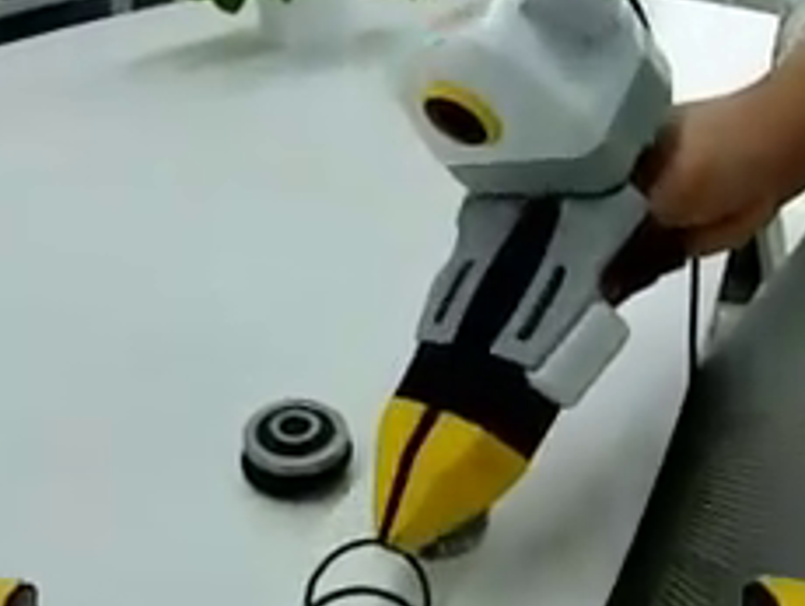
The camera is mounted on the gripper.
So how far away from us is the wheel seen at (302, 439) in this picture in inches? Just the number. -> 11
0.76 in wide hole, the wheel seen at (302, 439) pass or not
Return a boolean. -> false
